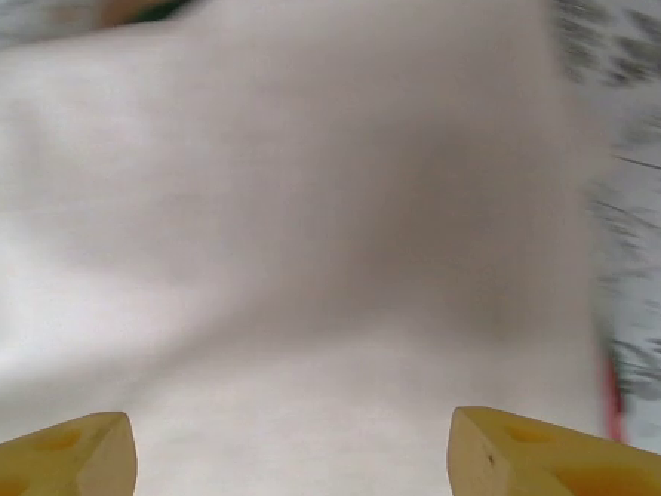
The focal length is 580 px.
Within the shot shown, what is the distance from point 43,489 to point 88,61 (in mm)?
143

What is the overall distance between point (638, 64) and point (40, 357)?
0.803 feet

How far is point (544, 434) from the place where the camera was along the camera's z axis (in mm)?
83

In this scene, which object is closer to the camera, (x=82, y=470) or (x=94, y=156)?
(x=82, y=470)

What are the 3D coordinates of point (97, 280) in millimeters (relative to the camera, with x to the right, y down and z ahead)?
(-70, 10, 169)

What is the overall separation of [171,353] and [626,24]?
217 mm

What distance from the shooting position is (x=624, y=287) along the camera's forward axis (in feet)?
0.756

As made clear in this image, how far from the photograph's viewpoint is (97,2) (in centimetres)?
29.2

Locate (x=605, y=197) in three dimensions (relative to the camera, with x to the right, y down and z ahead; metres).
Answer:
(0.107, -0.020, 0.234)

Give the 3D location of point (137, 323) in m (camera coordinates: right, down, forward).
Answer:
(-0.057, 0.022, 0.168)

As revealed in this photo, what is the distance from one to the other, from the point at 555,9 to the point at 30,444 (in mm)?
250

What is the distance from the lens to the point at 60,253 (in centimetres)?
16.9

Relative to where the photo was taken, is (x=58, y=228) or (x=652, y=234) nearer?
(x=58, y=228)

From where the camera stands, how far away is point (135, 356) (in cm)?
16.8

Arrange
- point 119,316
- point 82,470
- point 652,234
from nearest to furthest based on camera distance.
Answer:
1. point 82,470
2. point 119,316
3. point 652,234

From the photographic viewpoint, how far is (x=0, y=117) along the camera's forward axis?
0.566ft

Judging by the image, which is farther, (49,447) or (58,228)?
(58,228)

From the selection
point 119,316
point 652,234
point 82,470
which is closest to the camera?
point 82,470

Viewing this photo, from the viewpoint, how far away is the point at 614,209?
23.3 centimetres

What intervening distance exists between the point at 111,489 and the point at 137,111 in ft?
0.393

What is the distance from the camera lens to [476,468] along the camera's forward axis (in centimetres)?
8.6

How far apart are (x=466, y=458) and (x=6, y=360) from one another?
145 mm

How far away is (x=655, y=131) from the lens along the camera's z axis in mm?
232
